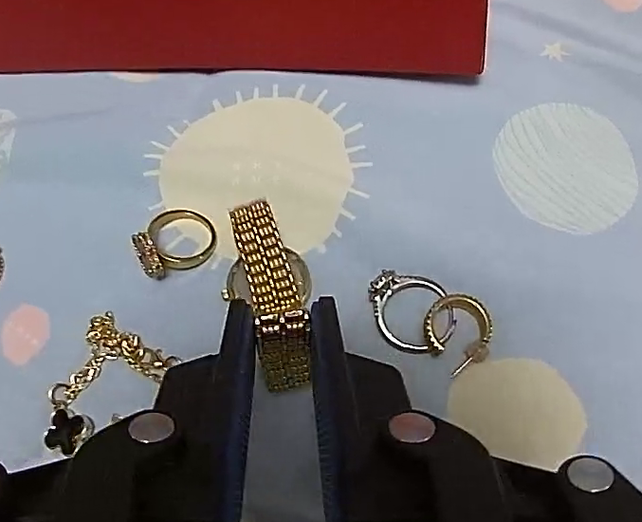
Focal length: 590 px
* **the point at (466,303)/the point at (517,101) farther from lens:** The point at (517,101).
* **the point at (408,213) camera depth:** 6.4 in.
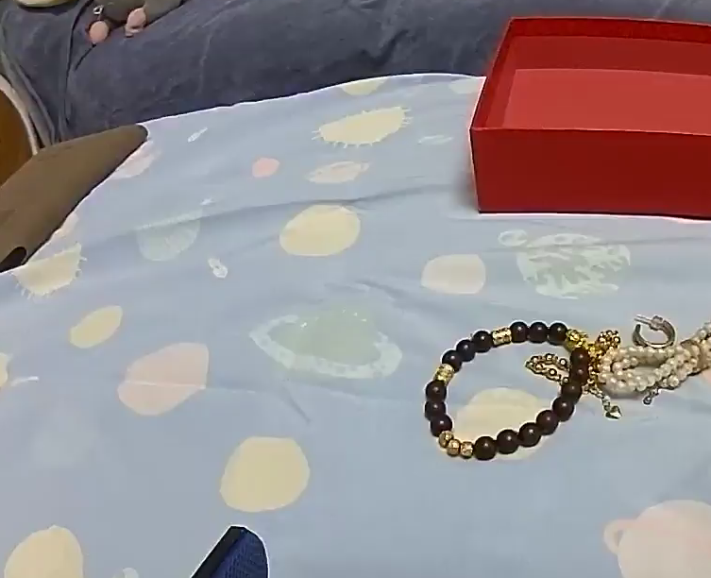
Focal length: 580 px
* **the point at (408,141)/the point at (113,424) farther from lens:** The point at (408,141).
* **the point at (367,239) camera depth:** 12.0 in.
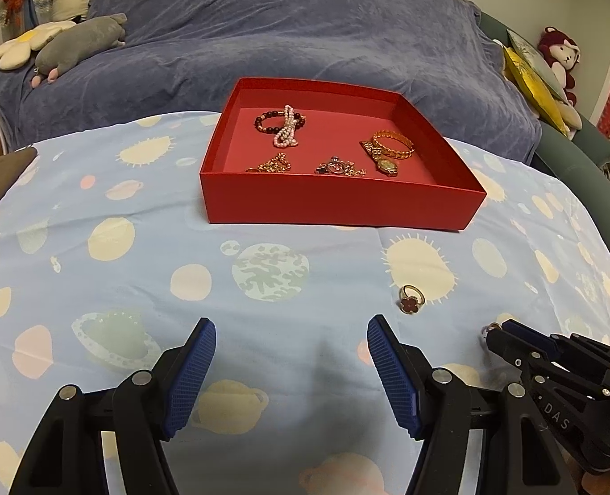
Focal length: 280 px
* **the point at (274,440)/the point at (504,305) farther from lens:** The point at (504,305).
* **the point at (173,135) camera depth:** 11.4 in.
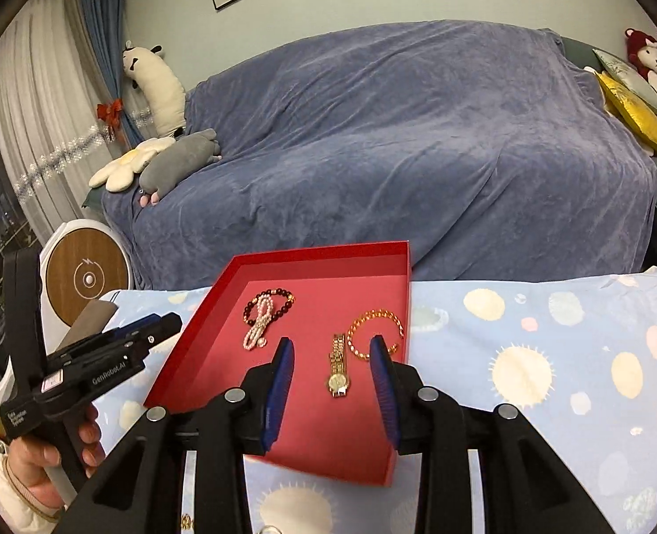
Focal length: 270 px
* **the point at (185,352)/the point at (368,196) farther from lens:** The point at (368,196).
* **the point at (450,318) camera depth:** 10.1 in.
